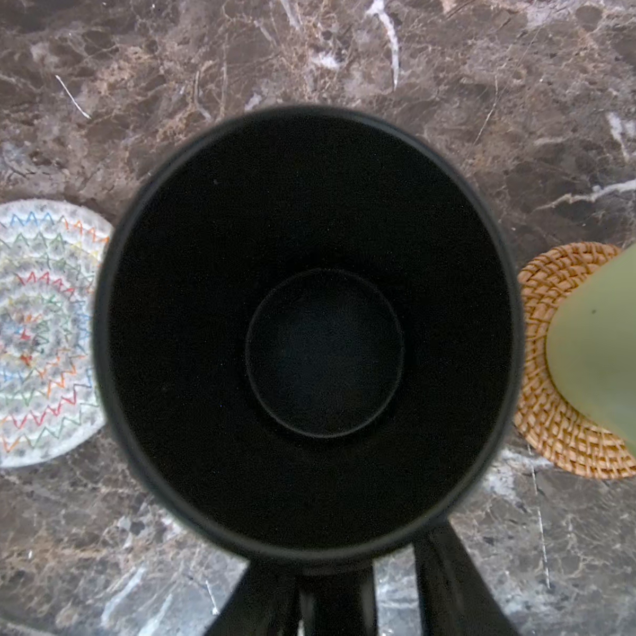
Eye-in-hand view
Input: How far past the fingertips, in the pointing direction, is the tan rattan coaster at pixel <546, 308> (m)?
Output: 0.10
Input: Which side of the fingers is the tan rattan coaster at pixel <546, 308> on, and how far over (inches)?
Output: right 4
